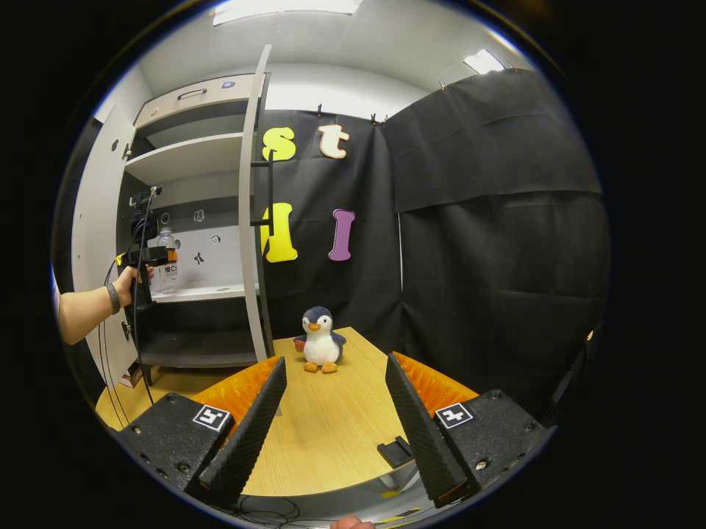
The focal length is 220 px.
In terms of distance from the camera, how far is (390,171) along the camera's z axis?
1254 mm

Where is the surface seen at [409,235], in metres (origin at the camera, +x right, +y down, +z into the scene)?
(0.327, -0.191, 1.236)

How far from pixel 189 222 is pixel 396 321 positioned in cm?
125.3

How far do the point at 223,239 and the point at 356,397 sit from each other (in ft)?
2.233

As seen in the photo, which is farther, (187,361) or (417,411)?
(187,361)

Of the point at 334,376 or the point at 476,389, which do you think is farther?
the point at 476,389

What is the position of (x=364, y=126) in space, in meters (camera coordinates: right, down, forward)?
(0.108, -1.046, 1.182)

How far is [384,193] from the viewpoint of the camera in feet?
4.095

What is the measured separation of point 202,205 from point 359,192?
83.7 centimetres

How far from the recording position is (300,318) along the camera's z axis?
1072mm

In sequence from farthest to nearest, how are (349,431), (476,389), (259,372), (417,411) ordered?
(476,389), (349,431), (259,372), (417,411)

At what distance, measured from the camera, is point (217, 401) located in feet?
0.231

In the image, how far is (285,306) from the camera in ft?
3.371

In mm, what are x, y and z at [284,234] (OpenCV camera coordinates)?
(-319, -163, 1009)

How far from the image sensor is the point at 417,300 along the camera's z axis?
1.232 meters

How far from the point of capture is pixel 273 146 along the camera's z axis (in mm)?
952

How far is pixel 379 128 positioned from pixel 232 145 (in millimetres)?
1173

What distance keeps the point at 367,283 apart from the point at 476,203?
769mm

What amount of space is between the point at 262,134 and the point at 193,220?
2.352 ft

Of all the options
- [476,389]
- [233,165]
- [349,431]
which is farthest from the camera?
[476,389]

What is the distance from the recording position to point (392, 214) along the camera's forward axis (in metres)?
1.277

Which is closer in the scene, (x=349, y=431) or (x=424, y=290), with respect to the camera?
(x=349, y=431)

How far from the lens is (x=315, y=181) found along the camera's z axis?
3.502ft
